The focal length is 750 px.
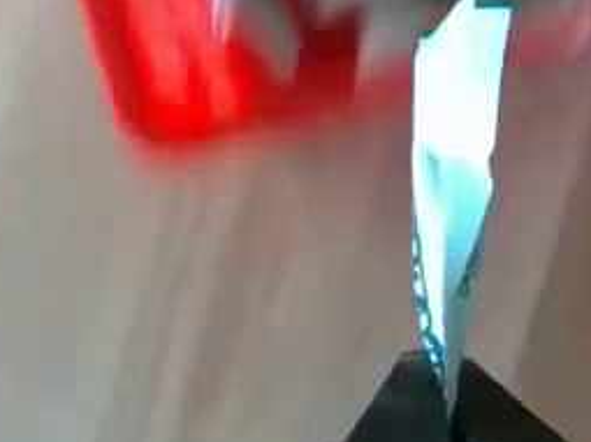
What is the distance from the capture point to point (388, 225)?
0.17m

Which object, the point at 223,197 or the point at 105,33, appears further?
the point at 223,197

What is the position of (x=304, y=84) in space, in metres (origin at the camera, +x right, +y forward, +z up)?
(0.003, 0.170, 0.030)

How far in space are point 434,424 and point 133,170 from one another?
11.8 cm

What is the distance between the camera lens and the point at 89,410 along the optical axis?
177mm

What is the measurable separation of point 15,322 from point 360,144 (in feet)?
0.30

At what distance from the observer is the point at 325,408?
0.554 ft

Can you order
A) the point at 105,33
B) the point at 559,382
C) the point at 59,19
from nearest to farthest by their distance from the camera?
the point at 105,33, the point at 559,382, the point at 59,19

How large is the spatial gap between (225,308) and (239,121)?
44 mm

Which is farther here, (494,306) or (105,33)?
(494,306)

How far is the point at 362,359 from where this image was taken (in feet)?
0.55

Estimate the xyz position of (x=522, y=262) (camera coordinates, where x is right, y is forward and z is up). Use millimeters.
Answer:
(52, 166, -10)

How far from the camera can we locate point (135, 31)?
0.438ft

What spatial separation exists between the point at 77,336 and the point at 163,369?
0.071ft

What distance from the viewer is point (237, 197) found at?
177 mm

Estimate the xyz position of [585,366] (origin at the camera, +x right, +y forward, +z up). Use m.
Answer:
(0.065, 0.161, -0.033)

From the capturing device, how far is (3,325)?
18.2 cm

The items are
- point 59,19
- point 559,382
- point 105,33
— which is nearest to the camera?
point 105,33

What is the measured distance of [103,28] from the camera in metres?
0.12

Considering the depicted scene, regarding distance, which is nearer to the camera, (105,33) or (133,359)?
(105,33)

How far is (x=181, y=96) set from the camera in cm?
14.0

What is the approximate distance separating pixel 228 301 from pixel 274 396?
0.02 m
